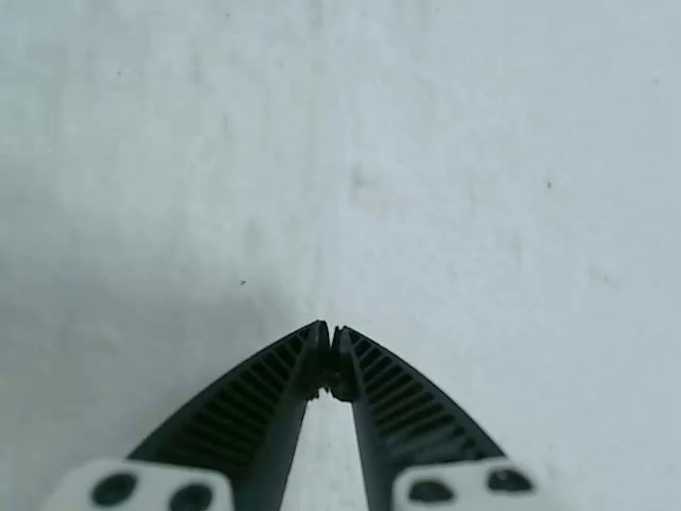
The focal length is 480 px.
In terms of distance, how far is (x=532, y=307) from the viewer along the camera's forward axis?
19.3cm

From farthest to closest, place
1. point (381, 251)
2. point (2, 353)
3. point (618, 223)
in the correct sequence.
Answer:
1. point (618, 223)
2. point (381, 251)
3. point (2, 353)

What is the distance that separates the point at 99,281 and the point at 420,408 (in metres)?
0.092

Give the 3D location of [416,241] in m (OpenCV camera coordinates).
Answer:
(0.023, -0.005, 0.172)

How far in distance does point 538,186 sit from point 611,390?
0.303 feet

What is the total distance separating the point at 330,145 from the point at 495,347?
0.098 meters

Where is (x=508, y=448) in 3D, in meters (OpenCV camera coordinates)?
(0.060, 0.073, 0.183)

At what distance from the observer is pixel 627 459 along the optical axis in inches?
8.18

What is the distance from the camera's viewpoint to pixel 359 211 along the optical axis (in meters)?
0.162

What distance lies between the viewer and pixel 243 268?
145mm

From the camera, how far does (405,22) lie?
6.81 inches

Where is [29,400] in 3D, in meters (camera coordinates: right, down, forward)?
(-0.083, 0.037, 0.123)

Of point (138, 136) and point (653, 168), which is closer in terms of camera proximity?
point (138, 136)

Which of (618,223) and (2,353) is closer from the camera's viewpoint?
(2,353)

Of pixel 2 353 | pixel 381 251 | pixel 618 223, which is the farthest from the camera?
pixel 618 223

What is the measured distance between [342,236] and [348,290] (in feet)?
0.058

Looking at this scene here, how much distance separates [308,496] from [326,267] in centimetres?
7.2

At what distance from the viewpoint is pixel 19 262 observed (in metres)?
0.122

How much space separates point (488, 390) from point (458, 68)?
0.122 meters

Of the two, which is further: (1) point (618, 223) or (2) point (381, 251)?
(1) point (618, 223)

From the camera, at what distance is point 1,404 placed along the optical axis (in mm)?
120

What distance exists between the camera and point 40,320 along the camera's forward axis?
0.125 metres

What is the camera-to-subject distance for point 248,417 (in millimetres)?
94
